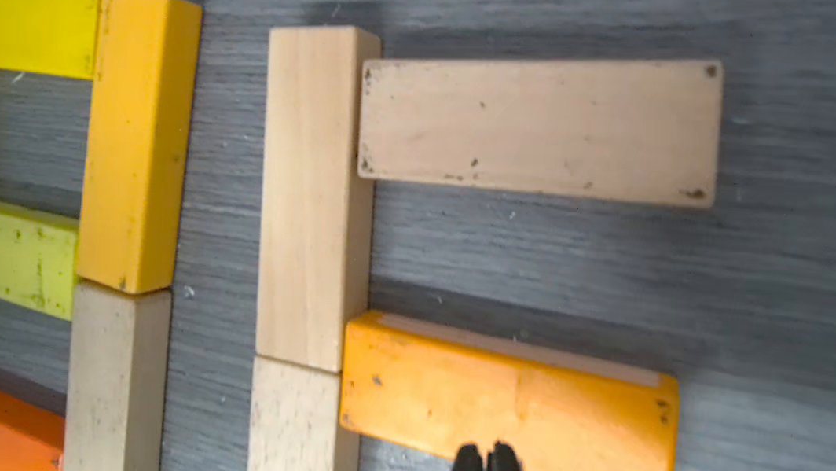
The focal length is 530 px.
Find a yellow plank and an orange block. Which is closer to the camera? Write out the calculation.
Yellow plank: pixel (150, 27), depth ≈ 16.7 cm
Orange block: pixel (438, 388), depth ≈ 13.8 cm
Comparison: 13.8 < 16.7
Answer: orange block
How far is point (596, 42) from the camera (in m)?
0.14
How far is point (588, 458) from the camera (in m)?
0.12
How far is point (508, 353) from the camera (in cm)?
13.3
